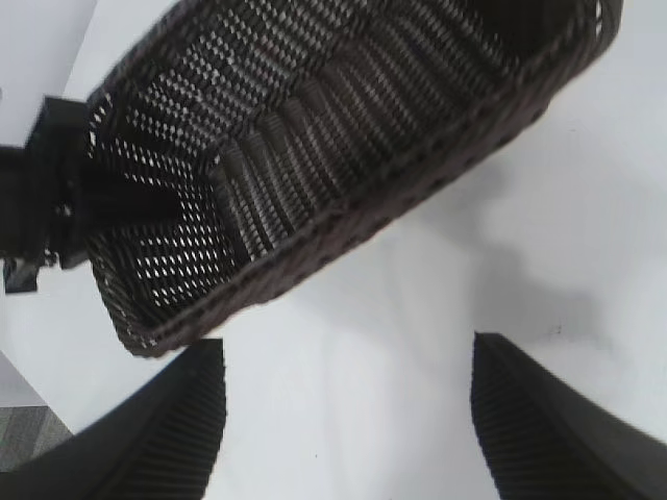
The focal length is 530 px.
How far would I have to move to get from the spot at x=252, y=439 to the spot at x=536, y=425 in a straight line, in cm?
Answer:
33 cm.
depth of the spot at x=574, y=467
I need it in cm.
Answer:
7 cm.
The spot at x=336, y=310 is how far from the camera, in cm?
Answer:
37 cm.
So how far is the spot at x=603, y=322 from the spot at x=336, y=310, in cm?
Answer:
17 cm.
